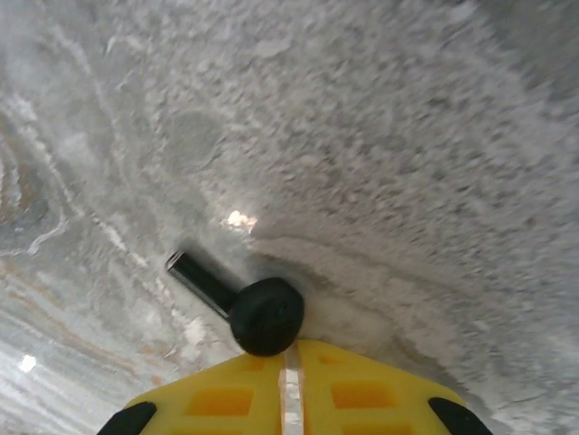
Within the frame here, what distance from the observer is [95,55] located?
72 mm

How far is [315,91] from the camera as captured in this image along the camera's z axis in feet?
0.214

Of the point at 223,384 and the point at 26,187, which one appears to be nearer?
the point at 223,384

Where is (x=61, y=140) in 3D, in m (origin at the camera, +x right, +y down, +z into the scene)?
(-0.050, -0.017, 0.083)

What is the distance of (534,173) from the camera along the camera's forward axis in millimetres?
62

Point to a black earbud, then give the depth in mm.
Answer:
[264, 316], 79 mm

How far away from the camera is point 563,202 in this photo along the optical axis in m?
0.063

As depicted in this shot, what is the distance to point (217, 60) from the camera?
0.067 metres

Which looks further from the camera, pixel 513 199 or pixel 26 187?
pixel 26 187

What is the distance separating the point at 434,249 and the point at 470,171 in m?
0.016

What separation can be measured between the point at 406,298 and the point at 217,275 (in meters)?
0.042

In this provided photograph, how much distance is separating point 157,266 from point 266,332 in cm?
3.3

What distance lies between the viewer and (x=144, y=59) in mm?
70

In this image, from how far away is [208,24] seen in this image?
0.213ft

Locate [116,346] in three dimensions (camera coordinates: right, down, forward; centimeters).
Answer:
(-5.1, 3.8, 11.1)

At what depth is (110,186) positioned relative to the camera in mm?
85
